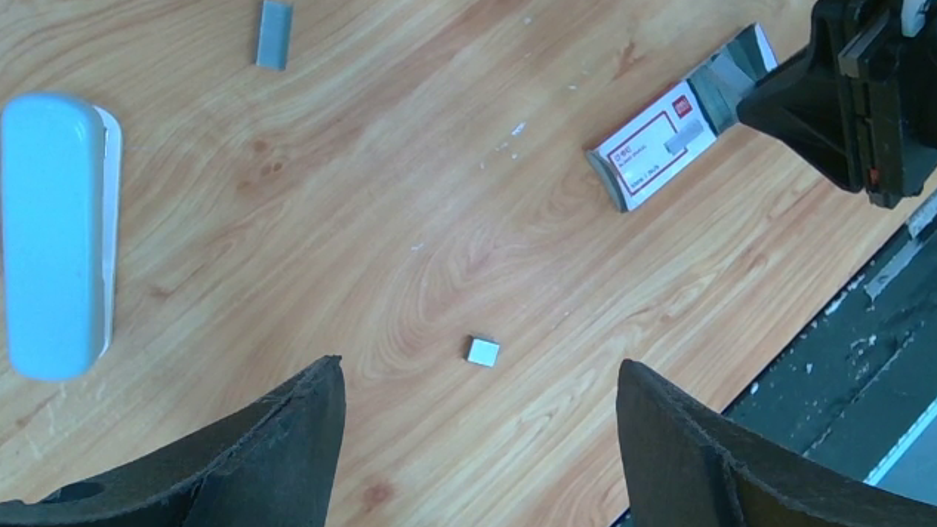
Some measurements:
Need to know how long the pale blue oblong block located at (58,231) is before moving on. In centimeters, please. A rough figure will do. I'd guess 10 cm.
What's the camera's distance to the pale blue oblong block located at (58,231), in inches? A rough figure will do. Around 9 in.
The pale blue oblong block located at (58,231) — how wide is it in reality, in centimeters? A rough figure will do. Close to 5 cm.
